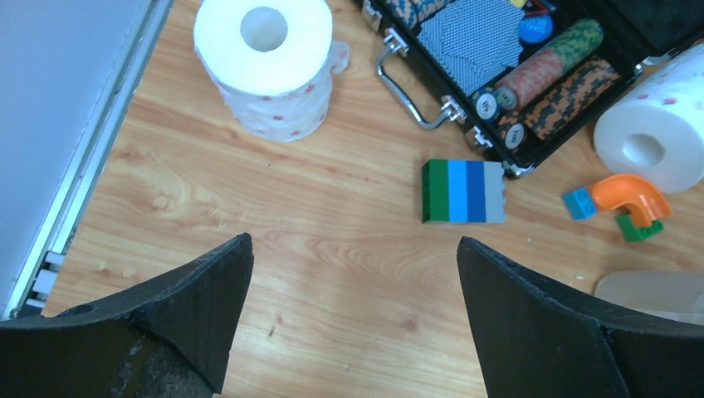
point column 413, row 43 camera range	376 mm
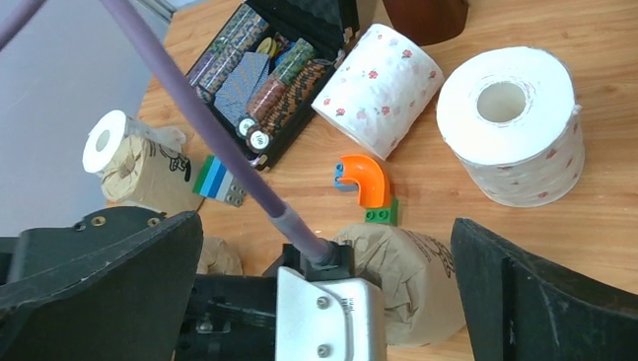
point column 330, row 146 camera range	573 mm
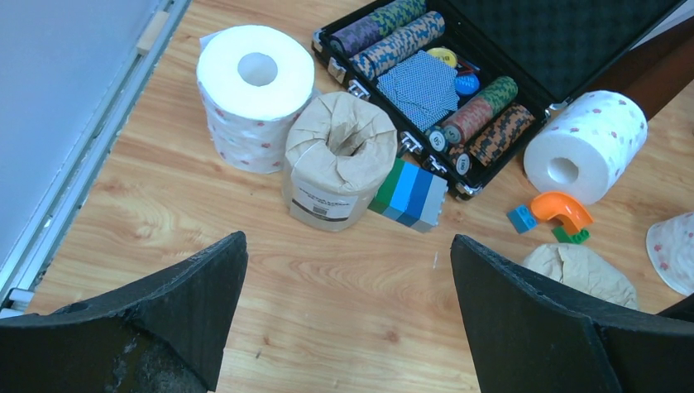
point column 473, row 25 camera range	540 mm
